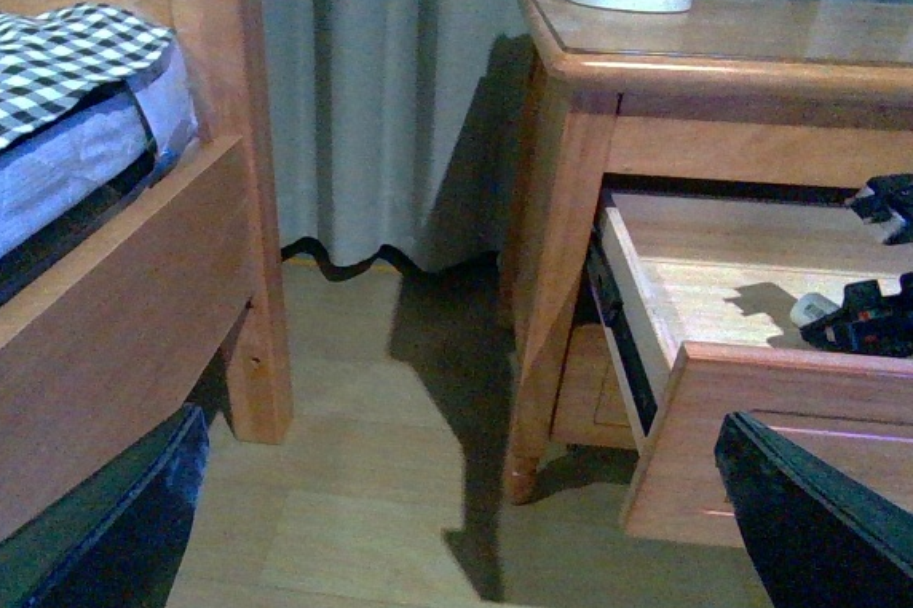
Ignoring left-right and up-down, how far ahead of the fingers along the tool axis is the nightstand located at [570, 227]? Measure in mm. Roughly is fine. Just the number.
397
how far in front of the tool tip is the checked cover located at [3, 83], along the approach
Measure in mm. Roughly is fine. Just the number.
293
Sideways move to line up with the checked cover located at [3, 83], please. Measure in mm. Roughly is fine.
233 left
How far does the nightstand located at [570, 227] sit to either side of the jaws? Measure in mm. Roughly is fine.
128 right
